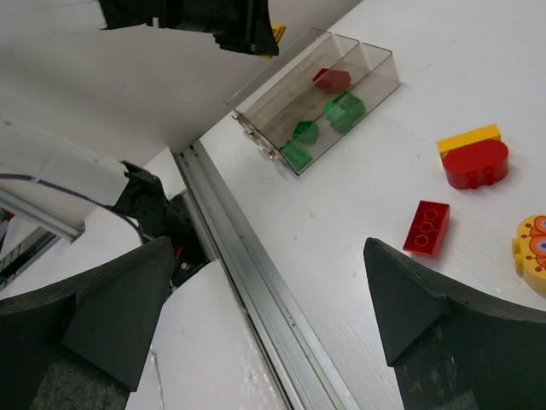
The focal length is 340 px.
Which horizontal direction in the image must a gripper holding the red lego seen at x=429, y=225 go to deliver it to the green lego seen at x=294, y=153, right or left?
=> left
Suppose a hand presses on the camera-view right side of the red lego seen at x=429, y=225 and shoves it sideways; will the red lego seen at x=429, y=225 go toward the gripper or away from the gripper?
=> toward the gripper
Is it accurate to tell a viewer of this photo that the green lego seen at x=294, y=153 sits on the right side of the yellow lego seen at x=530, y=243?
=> no
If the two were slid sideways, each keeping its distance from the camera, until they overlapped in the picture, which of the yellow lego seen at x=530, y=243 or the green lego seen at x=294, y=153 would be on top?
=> the yellow lego
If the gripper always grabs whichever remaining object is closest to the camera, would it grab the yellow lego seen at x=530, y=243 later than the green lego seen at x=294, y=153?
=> no
